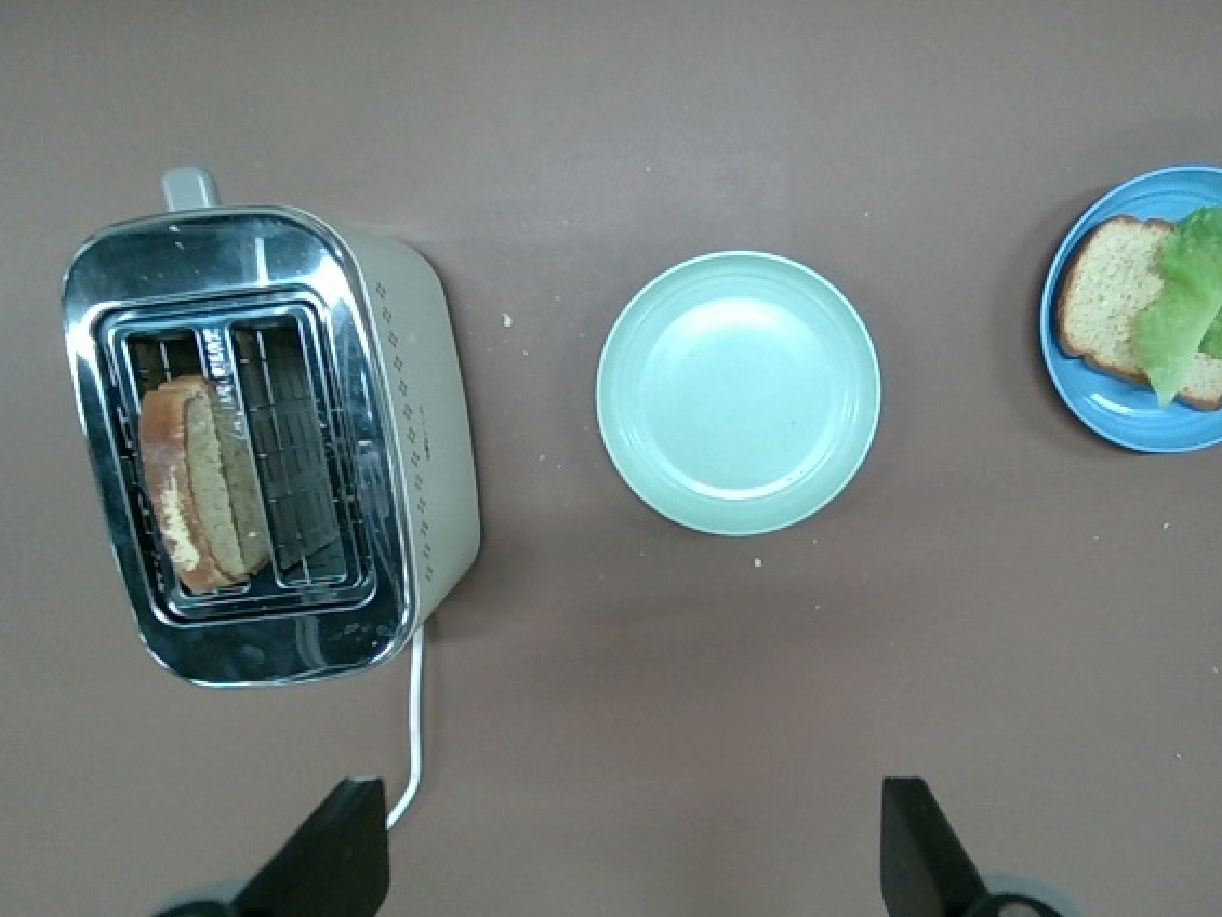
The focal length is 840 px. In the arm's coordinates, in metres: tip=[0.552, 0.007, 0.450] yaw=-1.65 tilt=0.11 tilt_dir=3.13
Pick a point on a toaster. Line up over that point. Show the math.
Toaster: at (316, 329)
Spot straight below the gripper: (671, 440)
Error right in the picture ≈ -0.171 m
Error up in the picture ≈ 0.088 m
Picture right, in the arm's axes = (cos(yaw), sin(yaw)) = (cos(-1.65), sin(-1.65)) = (-0.079, -0.997)
Picture up, in the arm's axes = (-sin(yaw), cos(yaw)) = (0.997, -0.079)
Move = error right × picture right + error up × picture up = -0.171 × (-0.079, -0.997) + 0.088 × (0.997, -0.079) = (0.101, 0.164) m
New position = tip + move = (0.552, 0.007) + (0.101, 0.164) = (0.653, 0.171) m
Length of the move = √(0.101² + 0.164²) = 0.193 m
Lined up before the move (within 0.02 m)? 0.193 ≥ 0.02, so no
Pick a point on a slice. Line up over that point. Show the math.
Slice: at (200, 479)
Spot straight below the gripper: (671, 440)
Error right in the picture ≈ -0.219 m
Error up in the picture ≈ 0.020 m, ignoring height (the point only appears below the landing spot because of the viewpoint)
Picture right, in the arm's axes = (cos(yaw), sin(yaw)) = (cos(-1.65), sin(-1.65)) = (-0.079, -0.997)
Picture up, in the arm's axes = (-sin(yaw), cos(yaw)) = (0.997, -0.079)
Move = error right × picture right + error up × picture up = -0.219 × (-0.079, -0.997) + 0.020 × (0.997, -0.079) = (0.037, 0.217) m
New position = tip + move = (0.552, 0.007) + (0.037, 0.217) = (0.589, 0.224) m
Length of the move = √(0.037² + 0.217²) = 0.220 m
Lined up before the move (within 0.02 m)? 0.220 ≥ 0.02, so no
